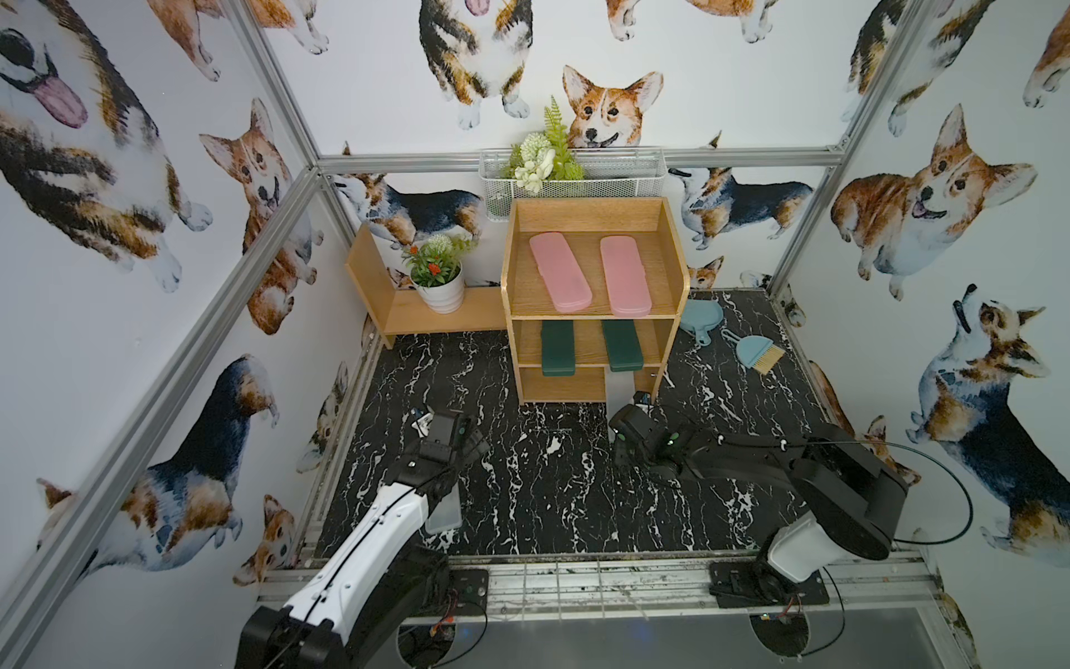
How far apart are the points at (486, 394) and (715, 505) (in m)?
0.566
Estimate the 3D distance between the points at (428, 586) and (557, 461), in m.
0.352
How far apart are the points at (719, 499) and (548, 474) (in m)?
0.360
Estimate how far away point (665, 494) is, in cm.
86.8
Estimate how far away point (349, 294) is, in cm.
98.2
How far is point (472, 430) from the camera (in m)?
0.796
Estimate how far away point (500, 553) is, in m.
0.799
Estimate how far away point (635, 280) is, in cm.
79.2
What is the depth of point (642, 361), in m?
0.859
